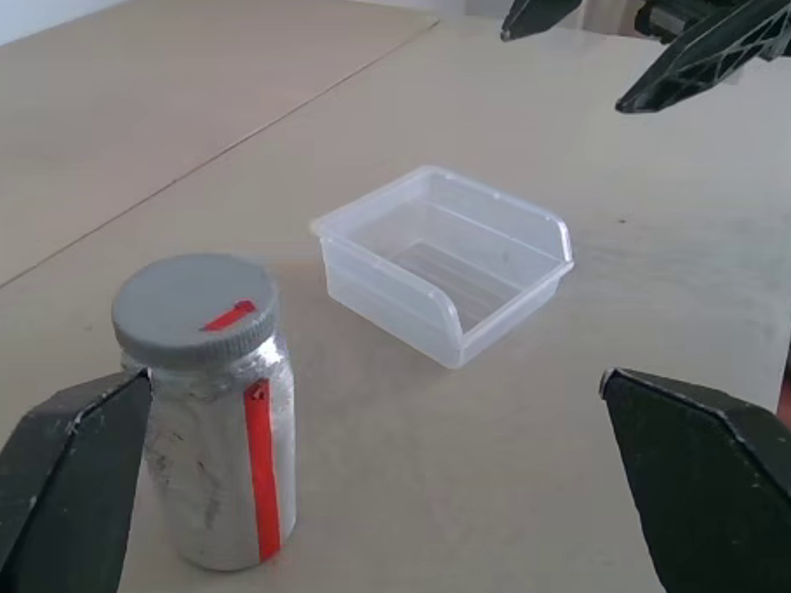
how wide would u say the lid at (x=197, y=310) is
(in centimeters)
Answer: I'd estimate 4.6 cm.
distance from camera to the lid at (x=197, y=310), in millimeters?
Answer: It's about 196 mm away.
